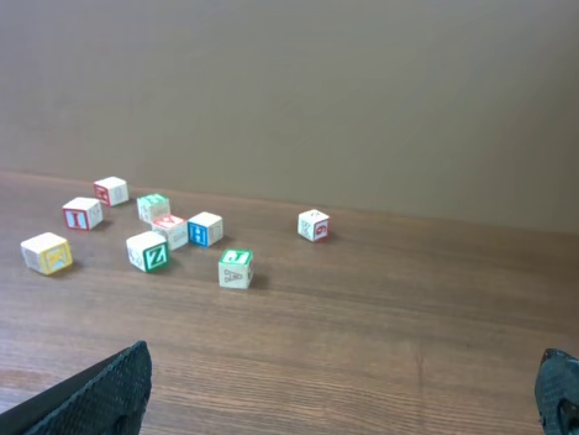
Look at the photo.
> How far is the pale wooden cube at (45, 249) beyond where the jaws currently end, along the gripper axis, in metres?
0.282 m ahead.
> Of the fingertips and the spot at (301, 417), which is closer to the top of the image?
The fingertips are closer to the top edge than the spot at (301, 417).
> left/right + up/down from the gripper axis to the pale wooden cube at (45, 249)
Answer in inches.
The sideways and vertical offset from the gripper's axis to the pale wooden cube at (45, 249) is 12.1 in to the left and 4.8 in down.
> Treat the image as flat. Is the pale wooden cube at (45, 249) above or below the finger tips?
In the image, the pale wooden cube at (45, 249) is above the finger tips.
